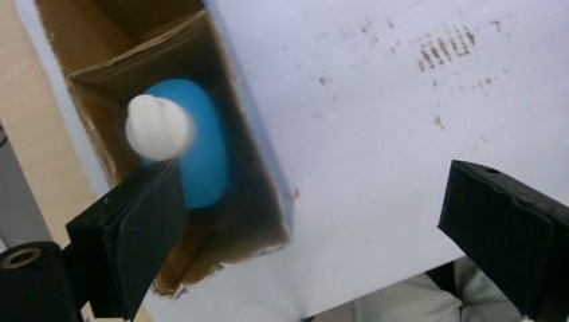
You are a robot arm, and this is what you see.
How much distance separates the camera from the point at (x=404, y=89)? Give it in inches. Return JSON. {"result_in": 13.3}
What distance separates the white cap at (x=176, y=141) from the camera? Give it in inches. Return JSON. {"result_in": 5.9}
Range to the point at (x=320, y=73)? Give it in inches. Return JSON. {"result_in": 13.3}
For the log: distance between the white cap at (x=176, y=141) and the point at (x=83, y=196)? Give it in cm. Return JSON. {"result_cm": 29.1}
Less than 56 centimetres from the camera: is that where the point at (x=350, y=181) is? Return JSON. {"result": true}
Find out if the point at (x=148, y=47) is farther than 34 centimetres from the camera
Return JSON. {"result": false}
